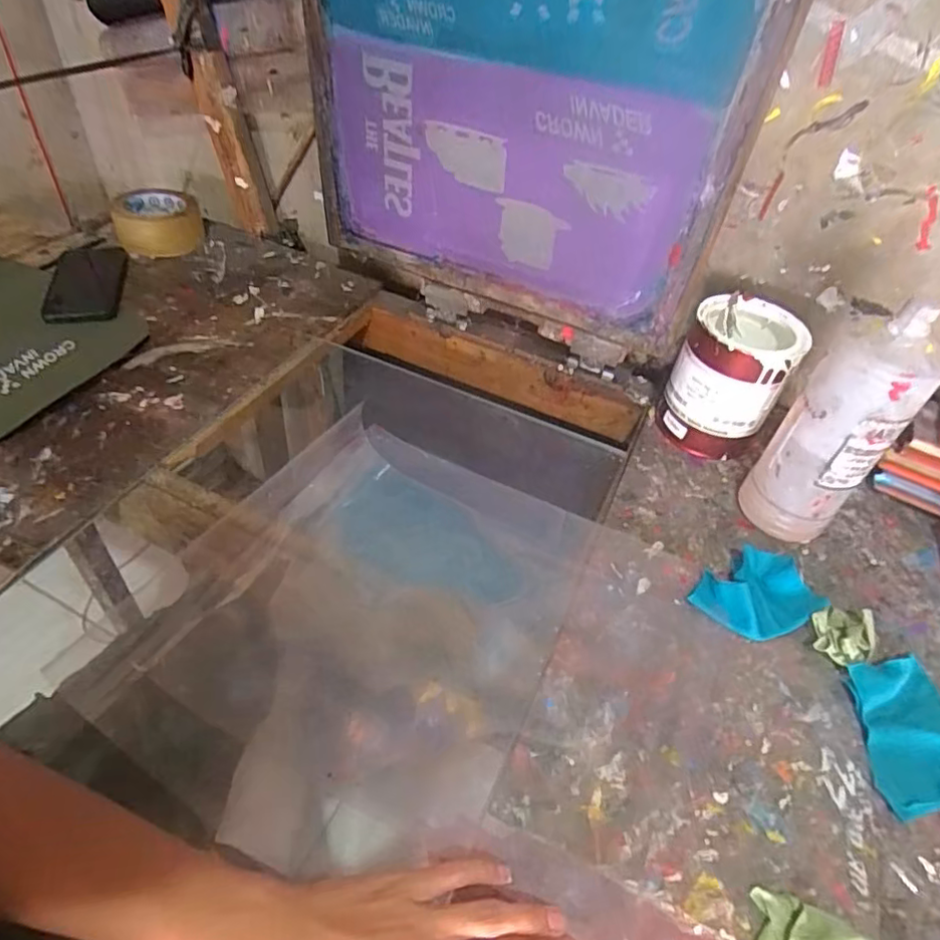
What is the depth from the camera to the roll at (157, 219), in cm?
86.8
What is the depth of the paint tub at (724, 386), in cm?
64.8
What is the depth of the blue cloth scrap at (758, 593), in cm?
52.0
